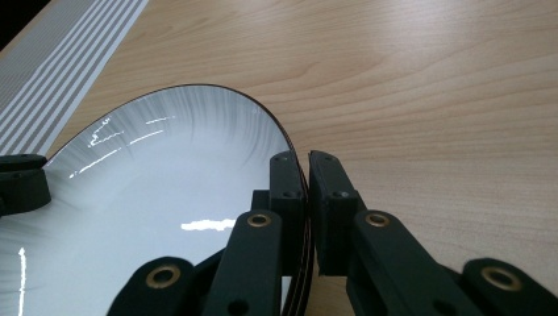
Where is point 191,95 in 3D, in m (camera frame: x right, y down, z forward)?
(-0.054, -0.039, 0.177)

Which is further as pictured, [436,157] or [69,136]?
[69,136]

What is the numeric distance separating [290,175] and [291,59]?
161mm

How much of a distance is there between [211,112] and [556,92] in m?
0.185

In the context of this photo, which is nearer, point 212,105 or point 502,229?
point 502,229

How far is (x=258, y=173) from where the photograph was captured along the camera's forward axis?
15.7cm

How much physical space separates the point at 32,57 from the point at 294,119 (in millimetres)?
479

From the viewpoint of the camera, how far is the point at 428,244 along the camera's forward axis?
128mm

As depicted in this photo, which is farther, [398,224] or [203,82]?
[203,82]

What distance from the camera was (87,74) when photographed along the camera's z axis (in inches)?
13.36

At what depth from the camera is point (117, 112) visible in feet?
0.606

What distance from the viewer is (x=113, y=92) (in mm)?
295

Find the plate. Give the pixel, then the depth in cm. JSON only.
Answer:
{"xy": [163, 178], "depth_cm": 18.4}

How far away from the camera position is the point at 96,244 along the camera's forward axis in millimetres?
177

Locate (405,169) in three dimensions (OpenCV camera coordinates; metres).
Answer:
(0.067, 0.006, 0.150)

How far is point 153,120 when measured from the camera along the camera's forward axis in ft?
0.613

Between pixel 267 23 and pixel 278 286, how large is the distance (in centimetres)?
26.0

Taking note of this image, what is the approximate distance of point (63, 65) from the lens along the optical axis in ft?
1.247
